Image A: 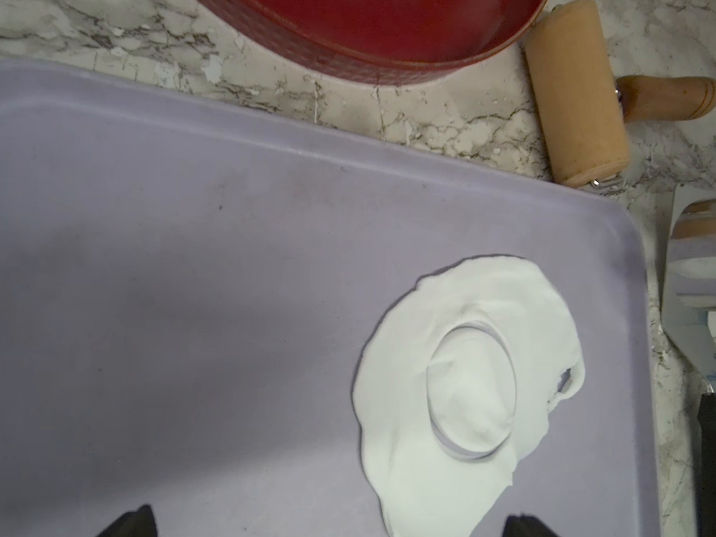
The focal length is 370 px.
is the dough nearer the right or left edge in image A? right
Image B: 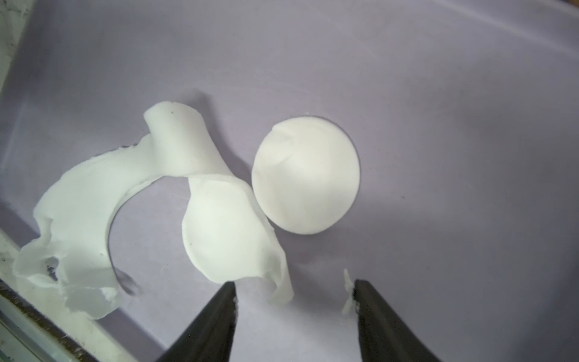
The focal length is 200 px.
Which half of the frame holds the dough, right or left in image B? left
